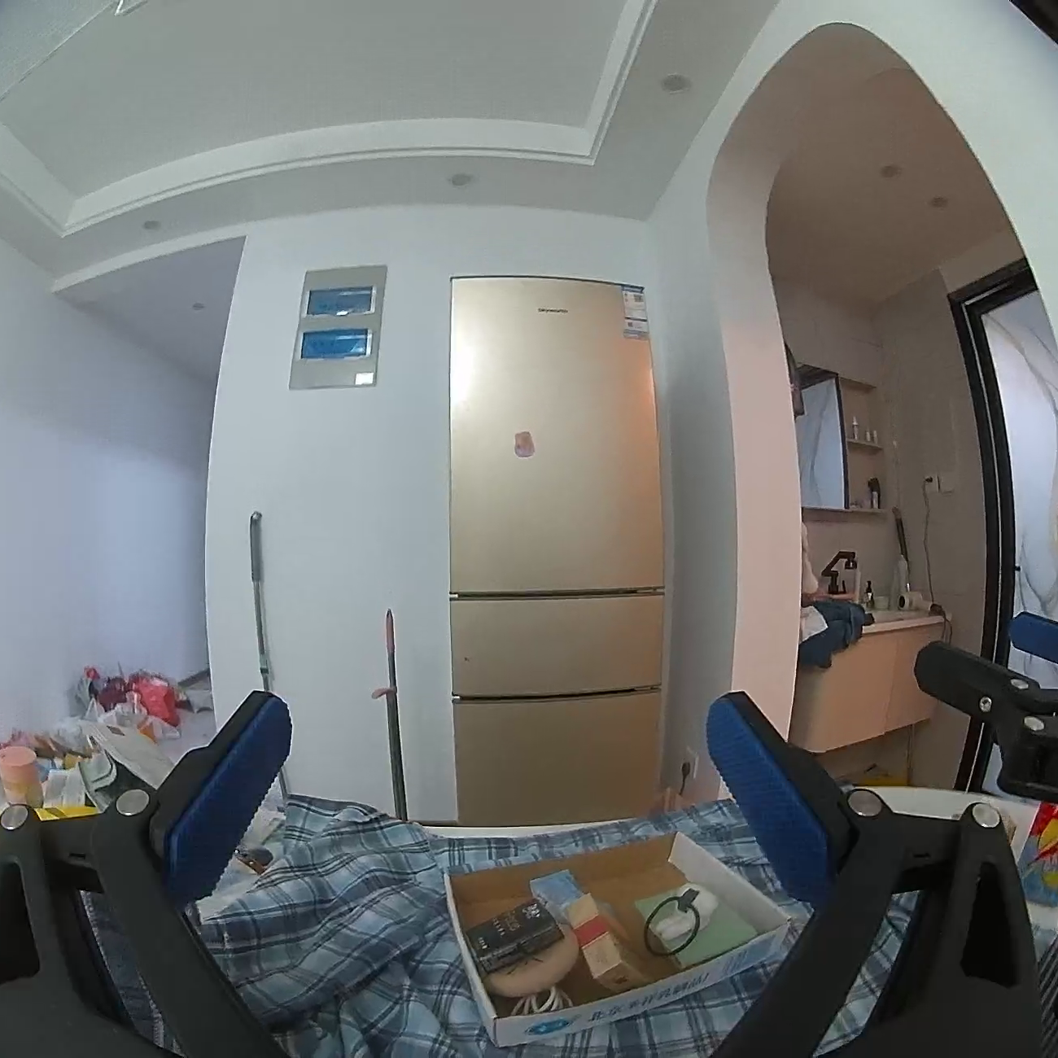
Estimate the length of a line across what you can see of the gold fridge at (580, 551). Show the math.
Real size ≈ 51.4 cm
Opposite edges: (451, 551), (662, 551)
Size in the image = 662 - 451 = 211 px
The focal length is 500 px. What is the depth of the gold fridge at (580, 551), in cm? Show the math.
Distance from the camera = focal length * real size / size in the image = 500 * 51.4 / 211 = 121.8 cm
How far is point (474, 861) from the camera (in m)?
0.445
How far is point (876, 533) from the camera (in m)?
1.745
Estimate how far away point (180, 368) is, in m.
2.976
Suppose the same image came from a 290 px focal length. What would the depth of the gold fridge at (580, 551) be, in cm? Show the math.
Distance from the camera = focal length * real size / size in the image = 290 * 51.4 / 211 = 70.6 cm
